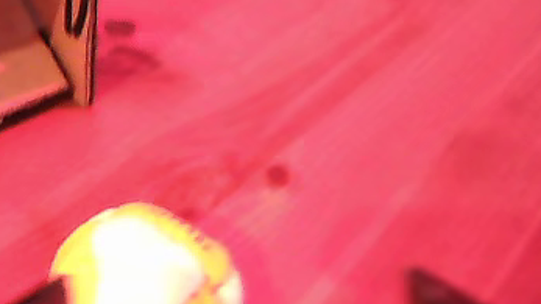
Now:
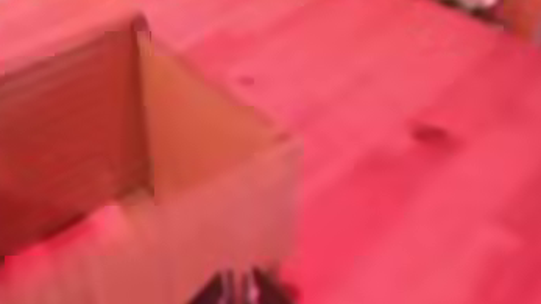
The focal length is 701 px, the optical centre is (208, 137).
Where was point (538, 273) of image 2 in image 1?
[409, 33]
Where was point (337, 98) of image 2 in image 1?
out of view
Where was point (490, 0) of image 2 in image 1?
out of view
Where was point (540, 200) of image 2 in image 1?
out of view
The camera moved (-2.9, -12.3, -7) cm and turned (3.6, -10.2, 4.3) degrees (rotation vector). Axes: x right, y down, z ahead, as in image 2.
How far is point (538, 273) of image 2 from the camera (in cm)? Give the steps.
Match in image 1: (409, 33)
Lens distortion: small
With the camera's turn undone = (409, 33) rotated by (-3.6, 10.2, -4.3) degrees = (543, 52)
Parallax in y = 52 − 273 = -221 px
Pixels from centre = 52 − 137 = -85 px
Depth = (focal length × move down − pixels from centre × move ahead) ÷ parallax = (701 × (-12.3) − (-85) × (-7)) ÷ (-221) = (-8622.3 − 595) ÷ (-221) = -9217.3 ÷ (-221) = 41.7 cm
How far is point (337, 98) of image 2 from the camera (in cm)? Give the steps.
Match in image 1: out of view, so can't triangulate
Estimated depth ≈ 54.1 cm
